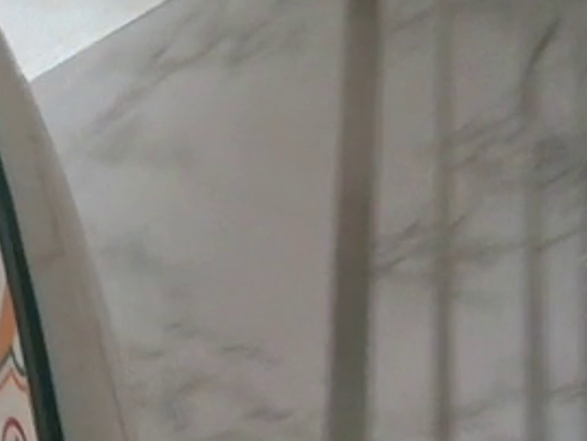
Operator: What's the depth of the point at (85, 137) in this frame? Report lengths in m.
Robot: That's 0.500 metres.
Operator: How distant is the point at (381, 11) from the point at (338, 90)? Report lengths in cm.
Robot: Around 3.5 centimetres, point to point.
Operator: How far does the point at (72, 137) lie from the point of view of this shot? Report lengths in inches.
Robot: Estimated at 20.1 inches.
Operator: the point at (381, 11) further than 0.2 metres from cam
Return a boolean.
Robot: True
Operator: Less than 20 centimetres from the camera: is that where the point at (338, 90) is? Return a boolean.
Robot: False
